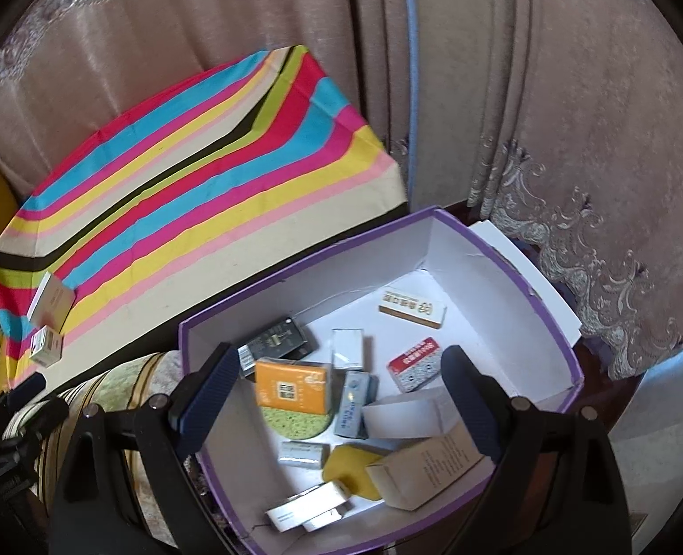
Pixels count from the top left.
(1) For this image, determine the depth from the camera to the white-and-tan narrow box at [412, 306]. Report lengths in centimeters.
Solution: The depth is 32.0 centimeters.
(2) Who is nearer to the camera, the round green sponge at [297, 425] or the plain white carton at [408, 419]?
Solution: It's the plain white carton.
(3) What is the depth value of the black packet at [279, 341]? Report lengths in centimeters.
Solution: 29.1 centimeters from the camera.
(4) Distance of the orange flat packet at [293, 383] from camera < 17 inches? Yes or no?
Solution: yes
